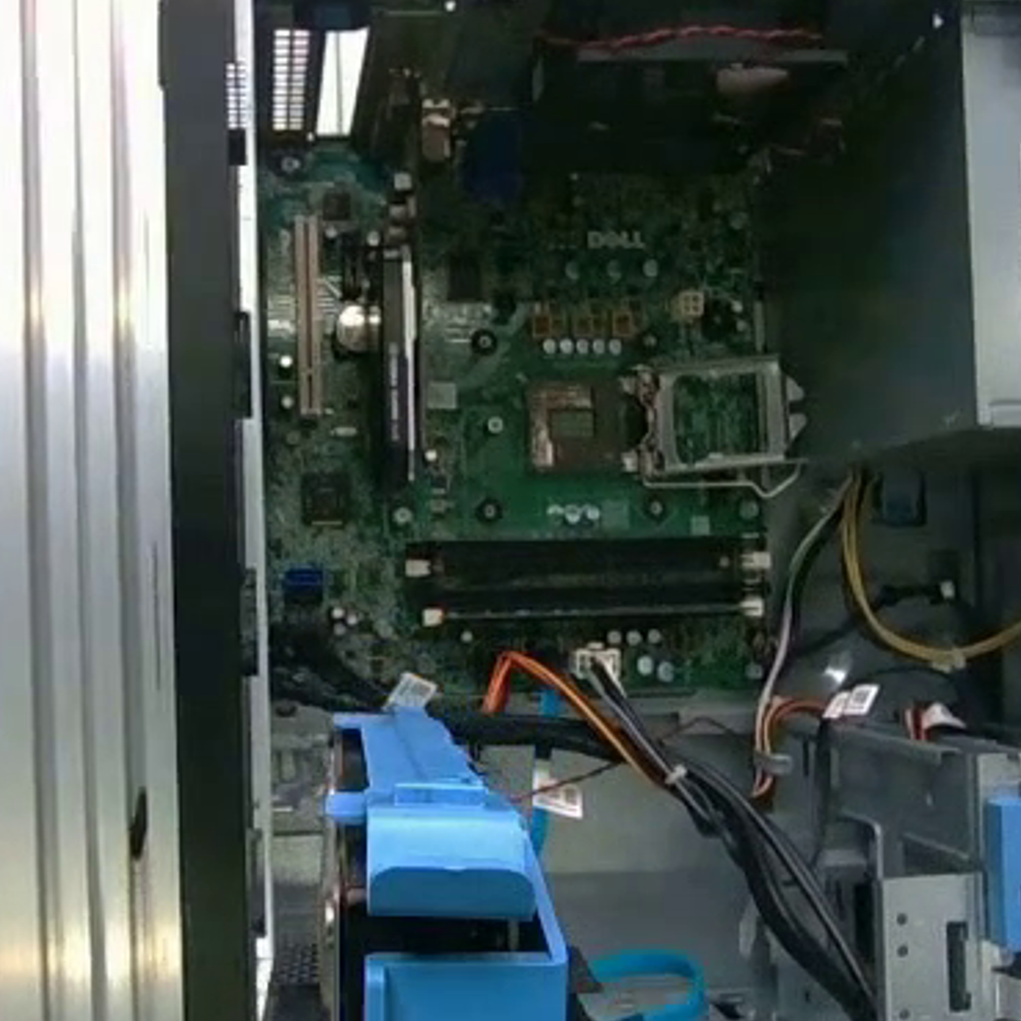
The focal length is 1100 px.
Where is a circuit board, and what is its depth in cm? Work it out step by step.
Pixel: (580, 437)
Endpoints: (518, 202), (518, 647)
Size in pixels = 647 - 202 = 445 px
True size ~ 19.7 cm
Depth = focal length * true size / size in pixels = 1100 * 19.7 / 445 = 48.7 cm
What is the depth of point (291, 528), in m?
0.47
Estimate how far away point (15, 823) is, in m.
0.48
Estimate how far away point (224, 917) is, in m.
0.31
